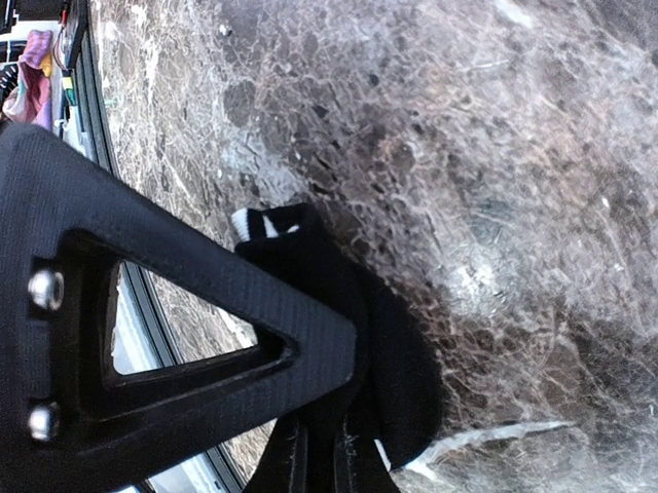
Prompt: the depth at point column 297, row 446? Report lengths in m. Roughly is fine.
Response: 0.07 m

Prompt: How far does point column 223, row 84 lie from the point of view of this shot? Report lengths in m. Roughly is fine.
Response: 0.11 m

Prompt: Find the depth of point column 136, row 326. Report lengths in m. Roughly is fine.
Response: 0.23 m

